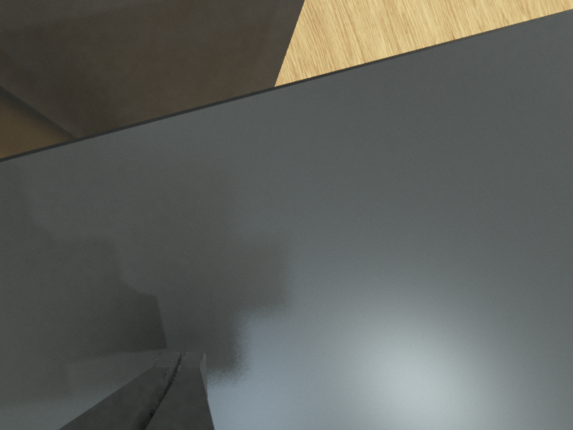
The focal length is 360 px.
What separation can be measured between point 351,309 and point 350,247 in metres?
0.024

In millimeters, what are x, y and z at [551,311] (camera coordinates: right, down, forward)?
(113, 41, 154)

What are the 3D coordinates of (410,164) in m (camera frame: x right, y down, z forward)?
(0.050, -0.021, 0.147)

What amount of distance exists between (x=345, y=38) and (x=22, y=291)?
3.904 feet

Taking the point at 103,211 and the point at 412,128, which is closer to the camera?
the point at 103,211

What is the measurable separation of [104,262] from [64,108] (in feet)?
2.176

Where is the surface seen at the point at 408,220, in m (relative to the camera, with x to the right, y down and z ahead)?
(0.049, 0.002, 0.145)

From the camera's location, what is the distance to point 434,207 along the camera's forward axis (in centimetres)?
14.8

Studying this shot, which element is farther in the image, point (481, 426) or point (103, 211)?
point (481, 426)

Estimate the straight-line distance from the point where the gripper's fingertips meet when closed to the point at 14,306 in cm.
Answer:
6.3

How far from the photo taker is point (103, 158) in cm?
12.7

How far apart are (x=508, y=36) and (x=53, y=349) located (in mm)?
217

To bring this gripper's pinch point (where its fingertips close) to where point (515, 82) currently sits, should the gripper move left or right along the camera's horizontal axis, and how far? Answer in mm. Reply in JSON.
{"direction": "right", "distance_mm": 130}

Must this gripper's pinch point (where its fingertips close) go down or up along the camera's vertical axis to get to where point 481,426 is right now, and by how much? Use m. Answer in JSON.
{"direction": "down", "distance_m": 0.038}

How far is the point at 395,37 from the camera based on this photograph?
1156 millimetres

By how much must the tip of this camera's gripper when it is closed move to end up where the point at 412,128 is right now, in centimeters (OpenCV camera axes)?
(8.2, -8.3, 4.2)

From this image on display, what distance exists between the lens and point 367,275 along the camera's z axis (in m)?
0.141

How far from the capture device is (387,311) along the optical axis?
0.465 ft

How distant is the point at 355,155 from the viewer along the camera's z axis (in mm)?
143

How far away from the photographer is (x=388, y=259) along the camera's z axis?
143 millimetres

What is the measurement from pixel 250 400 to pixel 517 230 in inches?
5.07

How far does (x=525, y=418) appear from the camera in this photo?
0.490ft

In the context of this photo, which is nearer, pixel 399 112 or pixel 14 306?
pixel 14 306

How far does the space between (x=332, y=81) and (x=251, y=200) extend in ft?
0.188

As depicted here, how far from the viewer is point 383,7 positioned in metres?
1.155
